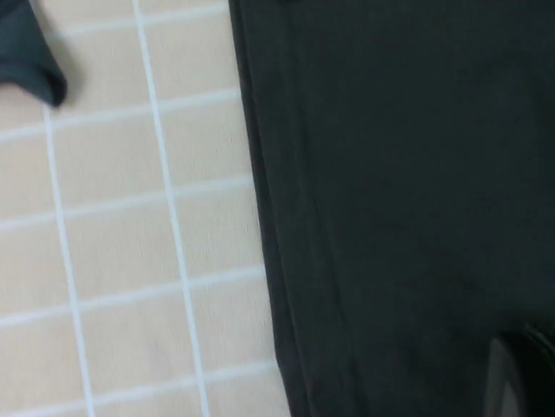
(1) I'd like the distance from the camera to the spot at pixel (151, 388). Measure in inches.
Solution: 11.0 inches
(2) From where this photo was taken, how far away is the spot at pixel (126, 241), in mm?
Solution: 287 millimeters
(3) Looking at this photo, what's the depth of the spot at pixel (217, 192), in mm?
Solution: 289 millimeters
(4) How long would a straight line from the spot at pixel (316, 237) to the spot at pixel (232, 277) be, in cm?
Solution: 4.0 centimeters
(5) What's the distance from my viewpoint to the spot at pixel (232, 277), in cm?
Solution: 28.3 centimeters
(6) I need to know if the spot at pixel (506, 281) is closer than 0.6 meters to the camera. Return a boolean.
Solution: true
